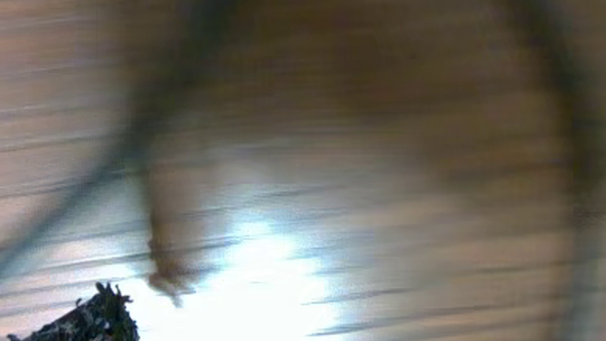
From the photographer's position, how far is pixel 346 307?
0.120 meters

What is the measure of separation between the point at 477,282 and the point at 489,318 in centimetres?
1.1

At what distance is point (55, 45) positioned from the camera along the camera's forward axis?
0.104m

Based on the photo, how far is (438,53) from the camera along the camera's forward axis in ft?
0.334

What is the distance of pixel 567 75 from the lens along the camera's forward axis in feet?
0.336

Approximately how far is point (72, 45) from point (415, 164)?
2.90 inches

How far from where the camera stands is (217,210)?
0.114m

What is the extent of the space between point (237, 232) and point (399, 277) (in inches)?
1.52

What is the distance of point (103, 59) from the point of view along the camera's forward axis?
0.344 ft

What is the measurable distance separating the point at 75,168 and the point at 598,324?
12.8cm

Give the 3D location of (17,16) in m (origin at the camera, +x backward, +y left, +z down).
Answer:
(-0.103, 0.054, -0.030)

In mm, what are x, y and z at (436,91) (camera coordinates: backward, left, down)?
(-104, -29, -17)

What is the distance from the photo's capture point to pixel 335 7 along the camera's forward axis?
100 mm

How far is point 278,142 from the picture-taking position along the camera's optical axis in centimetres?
10.9

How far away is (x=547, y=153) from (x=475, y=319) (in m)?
0.044

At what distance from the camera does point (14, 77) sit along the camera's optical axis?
0.107 metres

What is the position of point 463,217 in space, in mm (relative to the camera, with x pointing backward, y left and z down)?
(-113, -37, 11)

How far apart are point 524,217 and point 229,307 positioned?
0.071 m
